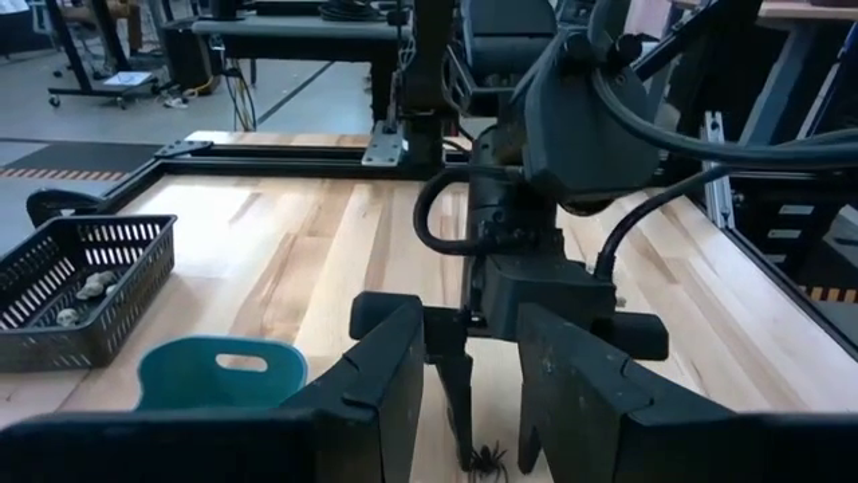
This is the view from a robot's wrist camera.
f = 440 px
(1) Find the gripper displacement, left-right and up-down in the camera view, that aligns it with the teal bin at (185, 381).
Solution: left: 6.6 inches, then down: 4.7 inches
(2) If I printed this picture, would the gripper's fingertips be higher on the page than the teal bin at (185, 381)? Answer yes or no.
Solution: yes
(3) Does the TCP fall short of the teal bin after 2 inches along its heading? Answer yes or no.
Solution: yes
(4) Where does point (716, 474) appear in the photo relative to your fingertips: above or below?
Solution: below
